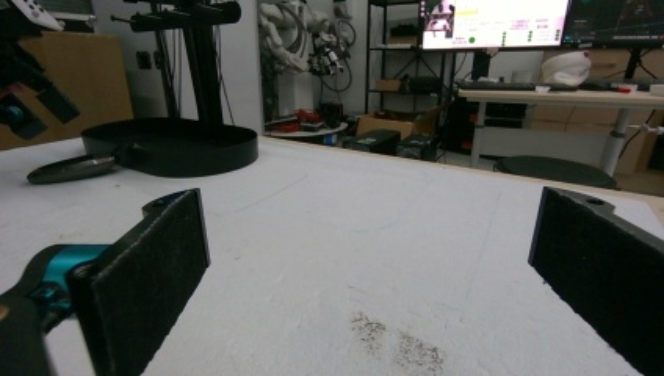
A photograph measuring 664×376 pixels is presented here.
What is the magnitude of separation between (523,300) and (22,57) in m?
0.531

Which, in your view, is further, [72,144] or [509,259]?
[72,144]

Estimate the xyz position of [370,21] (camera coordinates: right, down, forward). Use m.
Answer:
(0.304, -1.302, 2.653)

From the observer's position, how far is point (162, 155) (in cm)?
39.1

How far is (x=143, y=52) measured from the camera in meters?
1.423

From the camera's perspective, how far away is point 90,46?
1.249 meters

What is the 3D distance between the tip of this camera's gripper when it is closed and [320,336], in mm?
93

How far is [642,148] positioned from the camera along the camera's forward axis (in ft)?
7.292

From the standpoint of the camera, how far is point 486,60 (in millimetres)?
1617

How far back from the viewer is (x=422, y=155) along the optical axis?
1739 mm

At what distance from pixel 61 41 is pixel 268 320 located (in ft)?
4.750

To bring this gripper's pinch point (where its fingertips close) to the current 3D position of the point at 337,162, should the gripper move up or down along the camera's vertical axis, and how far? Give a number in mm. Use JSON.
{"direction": "up", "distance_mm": 40}

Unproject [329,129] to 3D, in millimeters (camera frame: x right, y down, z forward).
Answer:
(-12, -405, 2368)

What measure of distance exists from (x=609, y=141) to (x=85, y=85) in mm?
2147

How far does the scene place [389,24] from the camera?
9.609ft

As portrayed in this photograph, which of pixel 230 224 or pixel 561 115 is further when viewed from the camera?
pixel 561 115

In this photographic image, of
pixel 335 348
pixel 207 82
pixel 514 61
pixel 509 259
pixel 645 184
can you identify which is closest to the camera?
pixel 335 348

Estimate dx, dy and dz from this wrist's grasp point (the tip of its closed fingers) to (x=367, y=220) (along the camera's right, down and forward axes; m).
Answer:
(0.022, 0.021, 0.180)

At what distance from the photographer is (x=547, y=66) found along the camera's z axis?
4.840 feet

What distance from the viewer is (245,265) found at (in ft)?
0.758

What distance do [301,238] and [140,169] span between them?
26.6 cm

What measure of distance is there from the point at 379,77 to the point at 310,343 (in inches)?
127.72

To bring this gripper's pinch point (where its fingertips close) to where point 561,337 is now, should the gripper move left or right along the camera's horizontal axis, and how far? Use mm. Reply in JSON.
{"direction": "right", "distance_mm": 107}

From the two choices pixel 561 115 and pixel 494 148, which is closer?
pixel 494 148

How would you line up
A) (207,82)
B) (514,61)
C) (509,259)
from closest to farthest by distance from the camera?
(509,259) < (207,82) < (514,61)

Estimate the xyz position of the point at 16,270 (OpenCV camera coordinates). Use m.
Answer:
(-0.211, 0.055, 0.227)

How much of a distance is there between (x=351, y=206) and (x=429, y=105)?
9.320 ft
